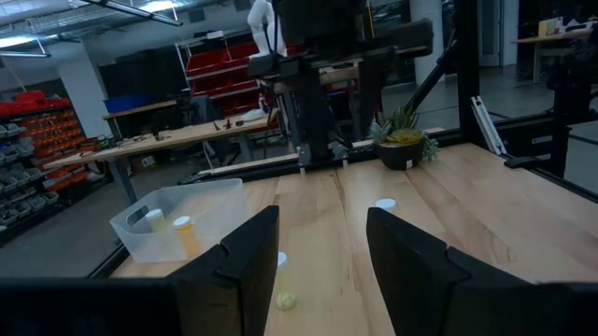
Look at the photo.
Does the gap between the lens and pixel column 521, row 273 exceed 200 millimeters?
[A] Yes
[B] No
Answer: A
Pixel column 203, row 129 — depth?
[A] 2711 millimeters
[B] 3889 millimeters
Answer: A
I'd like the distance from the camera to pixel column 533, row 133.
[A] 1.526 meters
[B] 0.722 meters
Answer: B
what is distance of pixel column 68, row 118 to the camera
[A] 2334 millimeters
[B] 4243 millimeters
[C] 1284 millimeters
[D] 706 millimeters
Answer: B
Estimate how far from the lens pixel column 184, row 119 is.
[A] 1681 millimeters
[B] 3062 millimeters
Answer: B
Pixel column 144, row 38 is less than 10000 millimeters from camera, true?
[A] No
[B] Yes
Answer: B
